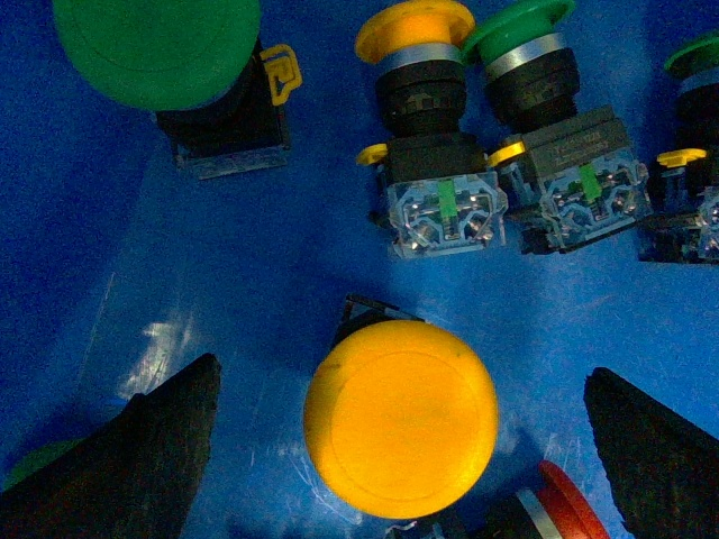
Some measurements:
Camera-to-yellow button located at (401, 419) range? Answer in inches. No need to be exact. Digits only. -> 3
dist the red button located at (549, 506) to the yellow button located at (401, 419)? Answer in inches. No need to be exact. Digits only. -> 4
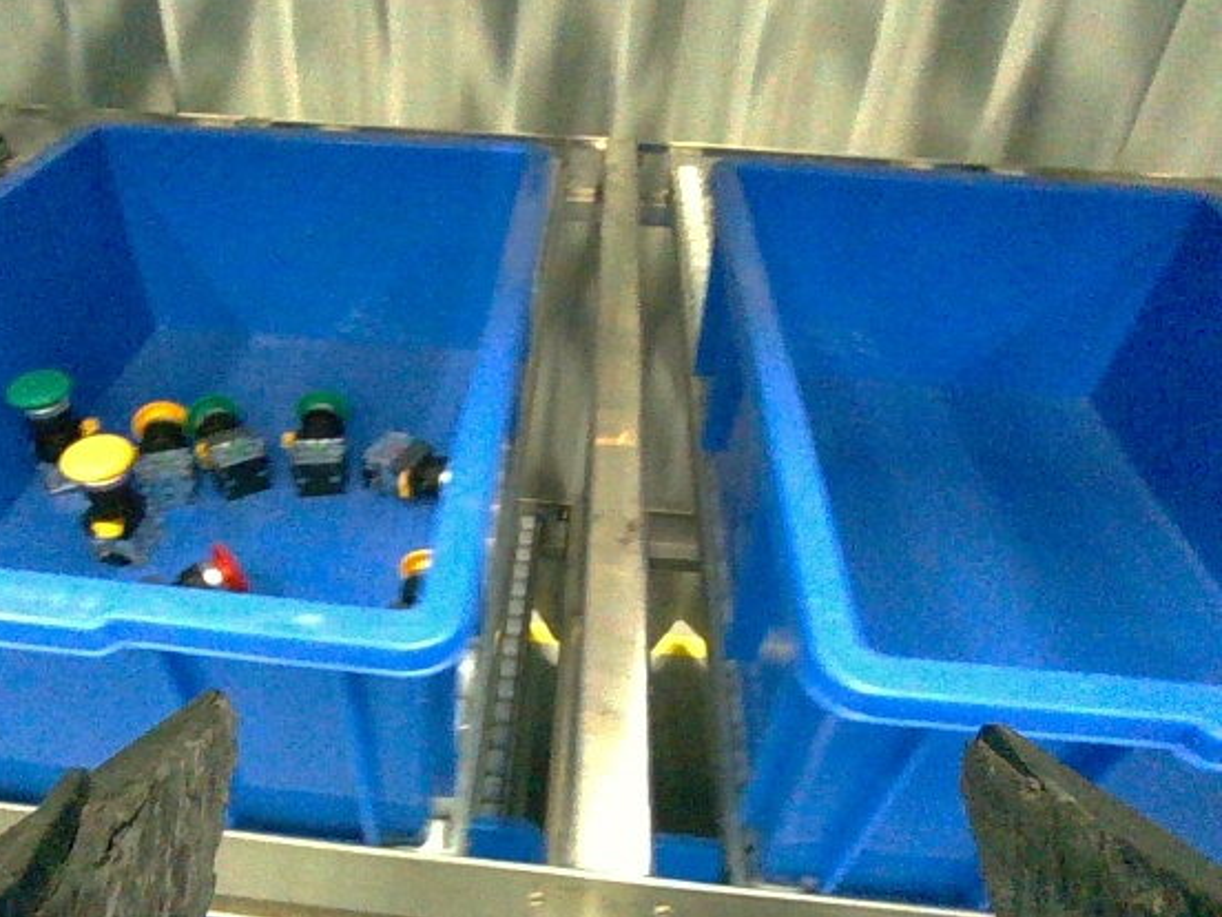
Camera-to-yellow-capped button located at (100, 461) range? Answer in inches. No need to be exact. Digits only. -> 20
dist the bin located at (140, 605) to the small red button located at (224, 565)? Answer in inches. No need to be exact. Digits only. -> 9
